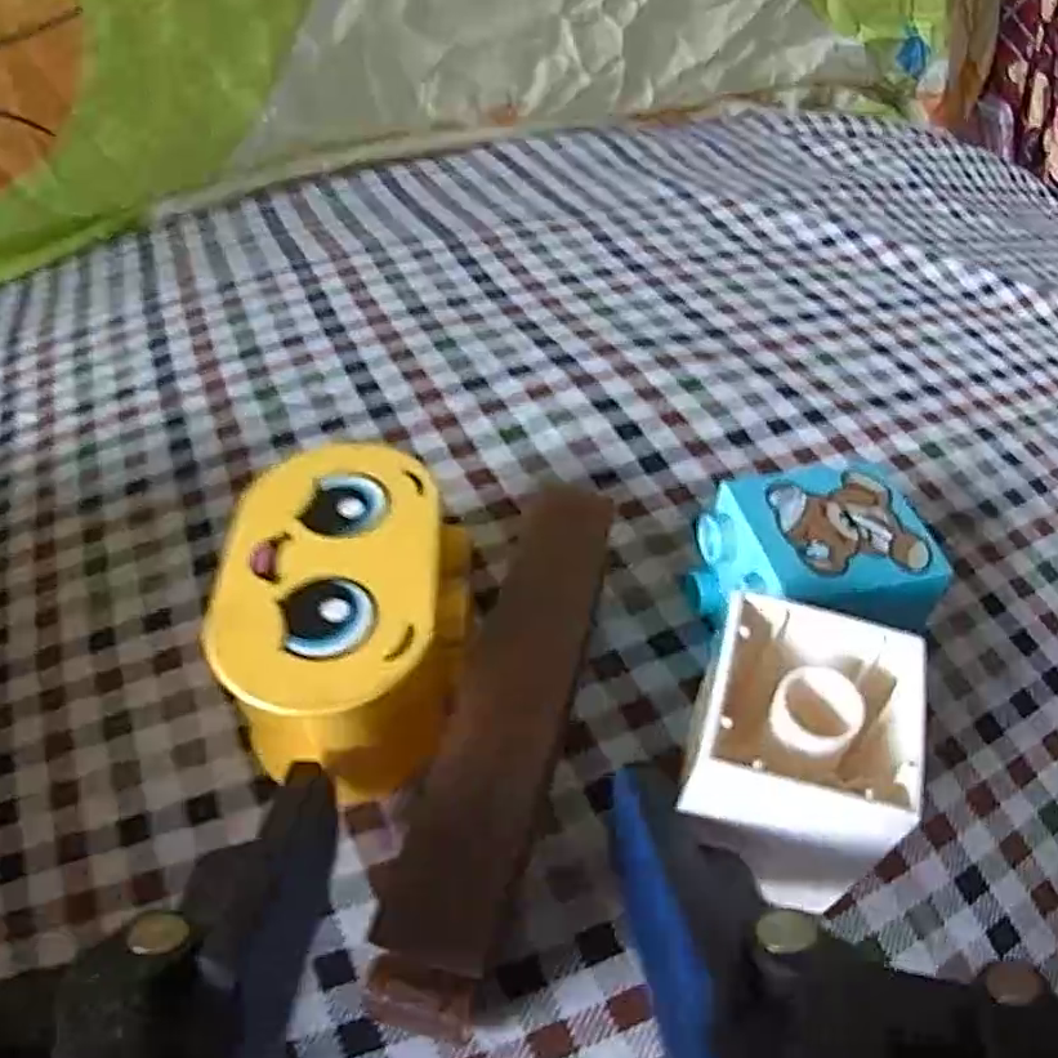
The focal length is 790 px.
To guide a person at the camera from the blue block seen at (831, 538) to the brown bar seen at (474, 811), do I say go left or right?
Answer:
Left.
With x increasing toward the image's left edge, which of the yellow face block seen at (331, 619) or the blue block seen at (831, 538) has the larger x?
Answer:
The yellow face block.
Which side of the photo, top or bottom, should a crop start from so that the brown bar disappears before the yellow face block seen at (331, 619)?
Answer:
Bottom.
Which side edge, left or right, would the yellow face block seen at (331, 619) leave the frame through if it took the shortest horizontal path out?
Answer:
Left.
